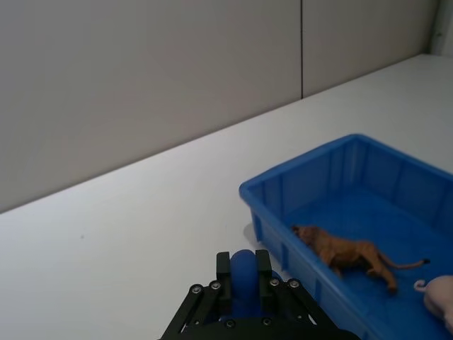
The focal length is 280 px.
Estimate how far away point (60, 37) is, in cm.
37.1
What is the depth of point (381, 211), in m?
0.322
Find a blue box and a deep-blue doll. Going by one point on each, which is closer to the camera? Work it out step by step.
Blue box: at (269, 195), depth ≈ 30.3 cm
Deep-blue doll: at (244, 278), depth ≈ 15.8 cm
Depths: 15.8 < 30.3
Closer: deep-blue doll
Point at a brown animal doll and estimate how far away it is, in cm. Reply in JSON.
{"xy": [350, 253], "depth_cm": 25.5}
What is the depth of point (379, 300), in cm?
24.1
